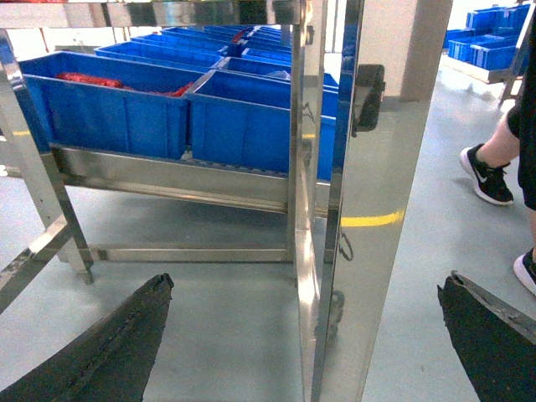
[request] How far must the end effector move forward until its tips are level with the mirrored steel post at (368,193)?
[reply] That'd be 8.6 centimetres.
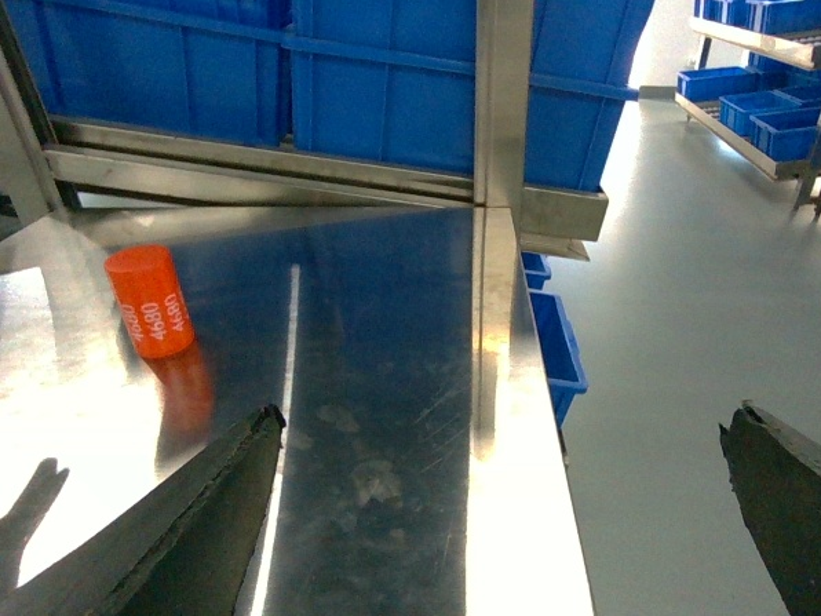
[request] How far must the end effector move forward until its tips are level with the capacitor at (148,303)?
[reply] That'd be 29.0 centimetres.
